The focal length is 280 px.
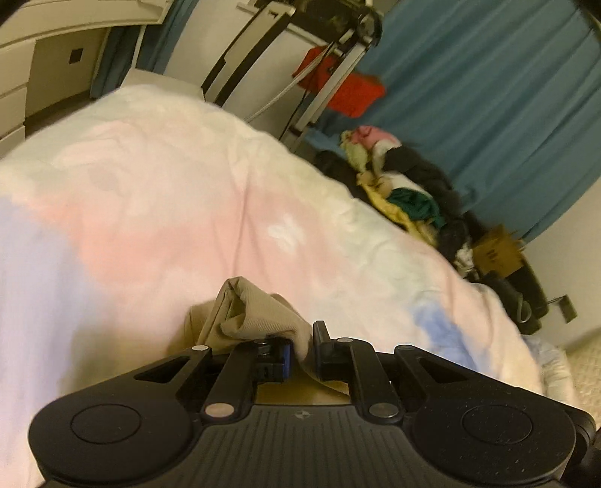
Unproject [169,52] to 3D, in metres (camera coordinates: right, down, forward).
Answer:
(-0.858, -1.300, 1.247)

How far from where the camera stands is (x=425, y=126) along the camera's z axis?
133.1 centimetres

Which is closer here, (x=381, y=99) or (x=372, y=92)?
(x=372, y=92)

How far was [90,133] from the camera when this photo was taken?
10.54 inches

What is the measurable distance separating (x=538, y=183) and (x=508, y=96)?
62.6cm

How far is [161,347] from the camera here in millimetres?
201

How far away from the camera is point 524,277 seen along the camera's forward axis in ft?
4.41

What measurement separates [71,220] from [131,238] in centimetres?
7.0

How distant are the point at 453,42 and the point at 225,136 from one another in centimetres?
141.7

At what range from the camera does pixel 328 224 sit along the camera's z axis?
0.46m

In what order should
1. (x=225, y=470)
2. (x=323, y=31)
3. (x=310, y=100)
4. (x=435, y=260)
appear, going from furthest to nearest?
1. (x=323, y=31)
2. (x=310, y=100)
3. (x=435, y=260)
4. (x=225, y=470)

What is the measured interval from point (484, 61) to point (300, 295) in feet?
5.34

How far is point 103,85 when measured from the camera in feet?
3.90

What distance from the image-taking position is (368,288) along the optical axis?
41.9 centimetres

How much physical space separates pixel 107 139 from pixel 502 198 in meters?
1.96

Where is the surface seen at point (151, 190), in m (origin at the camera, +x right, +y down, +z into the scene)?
(-0.179, -0.079, 0.285)

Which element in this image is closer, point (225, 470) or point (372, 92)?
point (225, 470)

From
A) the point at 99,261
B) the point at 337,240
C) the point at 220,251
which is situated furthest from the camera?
the point at 337,240

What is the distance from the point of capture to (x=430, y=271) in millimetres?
576

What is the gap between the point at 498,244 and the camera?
139.7 centimetres

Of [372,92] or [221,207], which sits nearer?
[221,207]

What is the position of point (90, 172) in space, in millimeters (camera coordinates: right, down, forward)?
(-247, -98, 240)

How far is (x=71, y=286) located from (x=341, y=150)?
1234 mm
